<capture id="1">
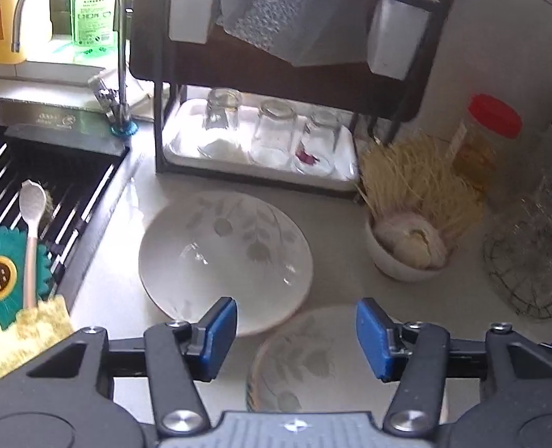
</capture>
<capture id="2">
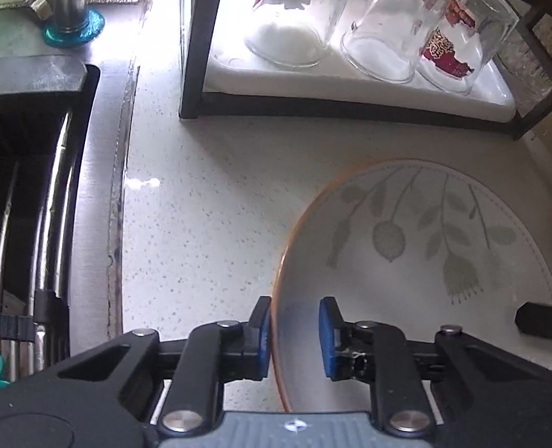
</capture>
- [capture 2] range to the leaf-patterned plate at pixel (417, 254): 8.1 inches
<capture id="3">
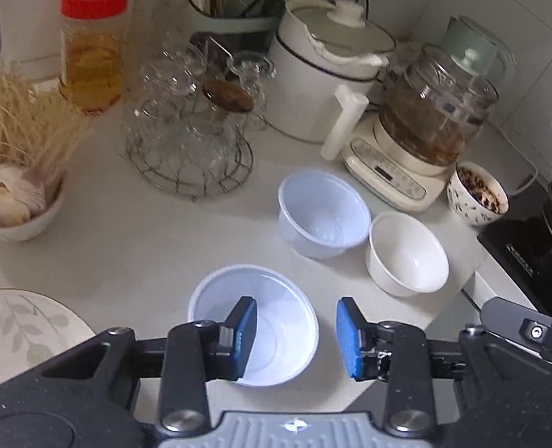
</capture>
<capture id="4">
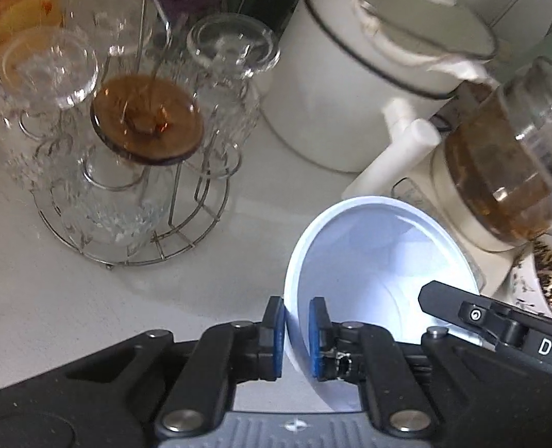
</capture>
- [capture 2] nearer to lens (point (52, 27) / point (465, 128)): point (52, 27)
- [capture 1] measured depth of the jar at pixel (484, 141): 20.0 inches
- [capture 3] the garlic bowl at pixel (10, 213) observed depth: 11.0 inches
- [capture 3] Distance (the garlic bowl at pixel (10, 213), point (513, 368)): 14.0 inches
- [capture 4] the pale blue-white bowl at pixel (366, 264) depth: 8.1 inches
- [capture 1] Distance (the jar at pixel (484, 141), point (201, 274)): 17.4 inches
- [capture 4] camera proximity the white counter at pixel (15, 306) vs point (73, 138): point (73, 138)
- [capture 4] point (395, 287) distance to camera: 8.2 inches
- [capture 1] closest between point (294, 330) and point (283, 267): point (294, 330)
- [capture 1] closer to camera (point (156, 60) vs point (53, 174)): point (156, 60)
